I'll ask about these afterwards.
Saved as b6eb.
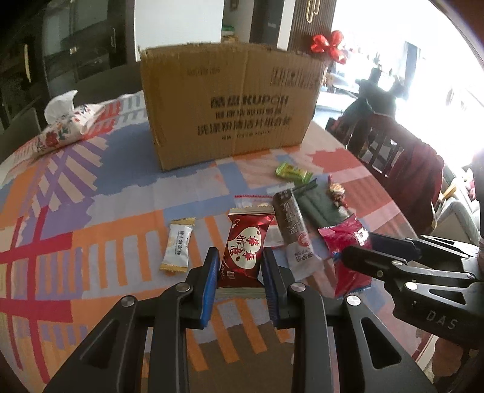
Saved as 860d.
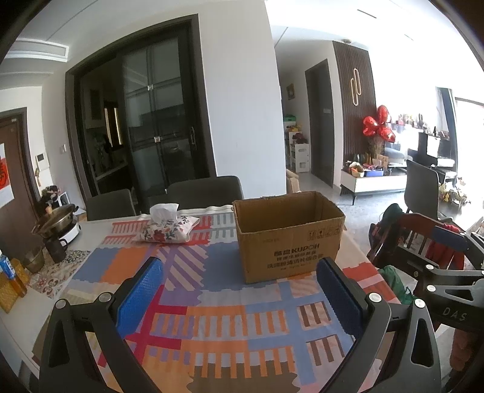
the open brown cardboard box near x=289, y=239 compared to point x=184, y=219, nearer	the open brown cardboard box near x=289, y=239
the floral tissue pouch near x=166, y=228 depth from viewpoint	57.4 centimetres
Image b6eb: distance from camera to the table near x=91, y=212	17.7 centimetres
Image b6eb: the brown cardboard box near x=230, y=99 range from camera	18.0 centimetres
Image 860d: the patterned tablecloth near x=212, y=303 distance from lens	36.4 centimetres
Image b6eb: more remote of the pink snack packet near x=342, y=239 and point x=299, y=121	point x=299, y=121
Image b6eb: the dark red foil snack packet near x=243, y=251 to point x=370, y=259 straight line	8.7 centimetres
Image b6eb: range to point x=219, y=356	11.0 centimetres
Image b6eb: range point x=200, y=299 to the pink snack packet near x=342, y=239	11.6 centimetres
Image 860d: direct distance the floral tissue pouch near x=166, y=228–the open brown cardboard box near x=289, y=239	40.2 centimetres
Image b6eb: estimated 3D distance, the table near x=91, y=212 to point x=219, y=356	21.2 centimetres
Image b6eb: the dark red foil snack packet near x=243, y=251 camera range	11.3 centimetres
